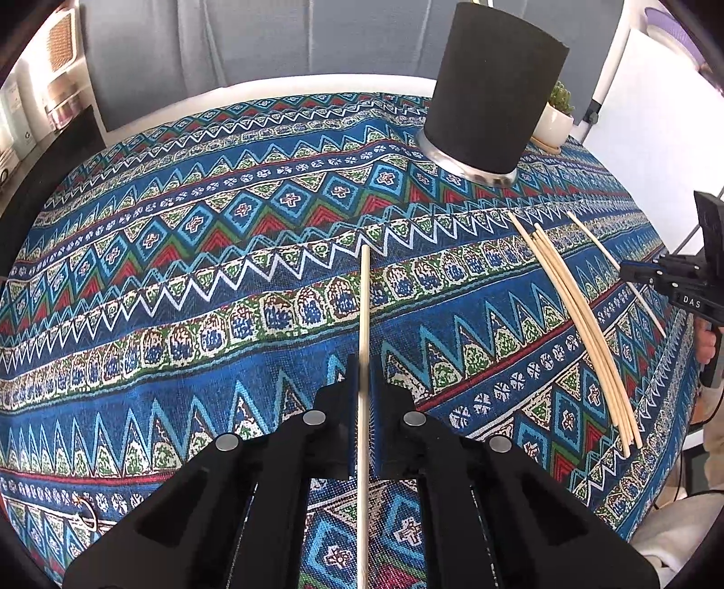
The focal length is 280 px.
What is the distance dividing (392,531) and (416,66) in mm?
603

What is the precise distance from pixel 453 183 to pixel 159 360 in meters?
0.252

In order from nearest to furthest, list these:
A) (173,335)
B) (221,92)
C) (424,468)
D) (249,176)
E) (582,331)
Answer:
(424,468)
(173,335)
(582,331)
(249,176)
(221,92)

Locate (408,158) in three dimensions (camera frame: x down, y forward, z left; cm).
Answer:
(-12.2, 22.7, -4.3)

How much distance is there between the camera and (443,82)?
0.186 metres

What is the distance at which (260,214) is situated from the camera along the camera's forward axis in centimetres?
17.6

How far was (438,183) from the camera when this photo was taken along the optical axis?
8.55 inches

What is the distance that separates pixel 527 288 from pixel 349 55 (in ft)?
1.480

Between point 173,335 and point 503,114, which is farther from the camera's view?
point 503,114

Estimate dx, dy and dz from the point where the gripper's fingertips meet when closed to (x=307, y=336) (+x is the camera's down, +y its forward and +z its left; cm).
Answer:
(-1.4, 0.5, 2.6)

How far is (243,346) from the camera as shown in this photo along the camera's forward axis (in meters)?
0.128

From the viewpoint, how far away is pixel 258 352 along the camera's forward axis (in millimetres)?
128

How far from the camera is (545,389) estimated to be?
0.132m

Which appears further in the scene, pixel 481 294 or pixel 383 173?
pixel 383 173

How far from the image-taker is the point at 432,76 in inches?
15.79

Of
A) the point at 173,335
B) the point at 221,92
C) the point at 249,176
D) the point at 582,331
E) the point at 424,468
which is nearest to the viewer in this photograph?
the point at 424,468

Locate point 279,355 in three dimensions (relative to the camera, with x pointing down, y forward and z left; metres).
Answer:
(0.029, 0.129, 0.039)

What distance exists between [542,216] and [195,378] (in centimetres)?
29.8

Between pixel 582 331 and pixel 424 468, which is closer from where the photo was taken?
pixel 424 468

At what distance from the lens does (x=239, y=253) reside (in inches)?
6.19

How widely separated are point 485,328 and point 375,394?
0.090 metres

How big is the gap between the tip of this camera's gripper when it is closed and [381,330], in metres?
0.023

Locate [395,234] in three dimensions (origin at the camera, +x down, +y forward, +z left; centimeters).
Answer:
(-3.9, 17.7, -2.2)

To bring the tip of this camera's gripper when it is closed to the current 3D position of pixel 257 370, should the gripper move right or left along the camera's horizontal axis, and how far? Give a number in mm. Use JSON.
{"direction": "left", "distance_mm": 49}

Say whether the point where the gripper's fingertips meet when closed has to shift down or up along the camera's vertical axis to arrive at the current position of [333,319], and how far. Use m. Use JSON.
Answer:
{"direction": "up", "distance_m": 0.022}

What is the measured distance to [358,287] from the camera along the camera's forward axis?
0.154 metres

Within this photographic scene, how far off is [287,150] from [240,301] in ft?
0.514
